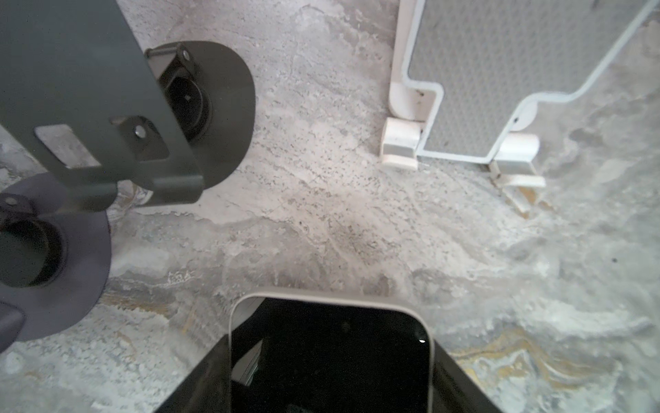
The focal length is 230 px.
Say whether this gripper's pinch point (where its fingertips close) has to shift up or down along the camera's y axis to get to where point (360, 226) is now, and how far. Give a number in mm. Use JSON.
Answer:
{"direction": "up", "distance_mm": 45}

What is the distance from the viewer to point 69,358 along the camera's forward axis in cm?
11.8

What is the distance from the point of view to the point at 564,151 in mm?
110

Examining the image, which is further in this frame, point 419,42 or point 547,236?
point 547,236

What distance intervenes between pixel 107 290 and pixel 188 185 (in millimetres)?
81

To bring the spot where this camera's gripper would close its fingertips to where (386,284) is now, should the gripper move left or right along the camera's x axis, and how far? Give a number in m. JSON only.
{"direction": "right", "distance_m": 0.031}

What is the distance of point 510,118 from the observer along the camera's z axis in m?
0.094

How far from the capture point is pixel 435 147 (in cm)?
10.8

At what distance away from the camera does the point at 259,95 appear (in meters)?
0.127

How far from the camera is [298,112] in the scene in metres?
0.124

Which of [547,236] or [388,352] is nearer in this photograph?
[388,352]

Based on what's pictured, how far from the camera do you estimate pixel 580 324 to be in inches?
3.97

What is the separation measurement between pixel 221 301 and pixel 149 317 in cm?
3.8

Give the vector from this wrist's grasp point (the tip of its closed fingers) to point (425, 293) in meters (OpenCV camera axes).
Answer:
(0.048, -0.016, 0.013)

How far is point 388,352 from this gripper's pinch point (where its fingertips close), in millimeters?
31

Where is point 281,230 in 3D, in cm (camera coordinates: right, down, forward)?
(-2.1, 0.8, 11.7)

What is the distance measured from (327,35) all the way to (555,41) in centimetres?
9.8

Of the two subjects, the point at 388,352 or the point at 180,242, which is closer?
the point at 388,352

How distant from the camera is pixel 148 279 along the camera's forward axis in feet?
0.392

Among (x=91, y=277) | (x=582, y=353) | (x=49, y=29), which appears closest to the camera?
(x=49, y=29)

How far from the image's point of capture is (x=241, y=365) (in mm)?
76

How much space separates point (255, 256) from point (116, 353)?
3.29 inches

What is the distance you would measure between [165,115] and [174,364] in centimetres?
10.7

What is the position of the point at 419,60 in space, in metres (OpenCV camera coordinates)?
(0.035, -0.052, 0.085)

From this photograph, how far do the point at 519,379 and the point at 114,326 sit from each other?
193 millimetres

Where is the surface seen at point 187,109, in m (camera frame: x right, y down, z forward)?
(-0.071, -0.051, 0.122)

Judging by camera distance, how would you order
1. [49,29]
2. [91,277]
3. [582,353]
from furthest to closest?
[91,277]
[582,353]
[49,29]
